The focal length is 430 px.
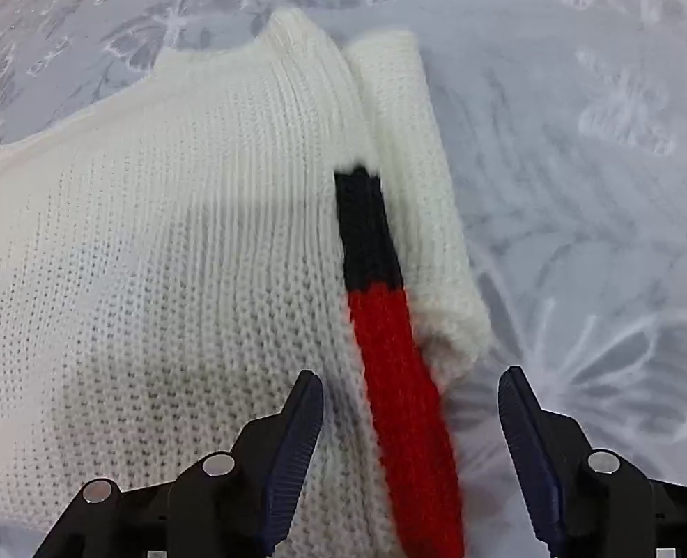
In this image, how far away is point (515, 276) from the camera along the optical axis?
0.16 meters

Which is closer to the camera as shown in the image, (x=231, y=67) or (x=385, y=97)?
(x=385, y=97)

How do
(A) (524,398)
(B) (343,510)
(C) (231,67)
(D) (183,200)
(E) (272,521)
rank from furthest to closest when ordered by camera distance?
(C) (231,67), (D) (183,200), (B) (343,510), (A) (524,398), (E) (272,521)

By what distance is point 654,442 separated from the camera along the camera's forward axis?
0.12m

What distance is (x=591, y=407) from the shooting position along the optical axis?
5.21 inches

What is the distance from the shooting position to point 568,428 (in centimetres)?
8.2

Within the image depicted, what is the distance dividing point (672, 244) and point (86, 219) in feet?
0.90

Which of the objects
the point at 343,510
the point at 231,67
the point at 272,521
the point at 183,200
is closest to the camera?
the point at 272,521

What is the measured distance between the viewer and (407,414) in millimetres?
123

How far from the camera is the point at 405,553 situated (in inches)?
4.45

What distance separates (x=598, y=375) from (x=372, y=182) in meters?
0.11

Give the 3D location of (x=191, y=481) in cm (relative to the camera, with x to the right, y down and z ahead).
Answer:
(-3.1, 3.9, 7.6)

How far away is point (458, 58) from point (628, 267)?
147mm

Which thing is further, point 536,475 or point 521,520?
point 521,520

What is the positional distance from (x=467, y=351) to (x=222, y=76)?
186 mm

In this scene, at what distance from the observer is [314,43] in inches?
8.13

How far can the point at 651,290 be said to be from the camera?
0.14 m

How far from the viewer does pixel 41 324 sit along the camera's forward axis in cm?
16.9

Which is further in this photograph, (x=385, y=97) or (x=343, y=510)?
(x=385, y=97)

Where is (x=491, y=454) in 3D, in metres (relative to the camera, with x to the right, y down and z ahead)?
(0.049, 0.061, 0.134)

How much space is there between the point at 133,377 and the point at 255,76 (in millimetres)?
154

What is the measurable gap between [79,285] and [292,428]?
0.445 feet

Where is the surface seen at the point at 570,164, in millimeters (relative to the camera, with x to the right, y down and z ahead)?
(103, -54, 174)
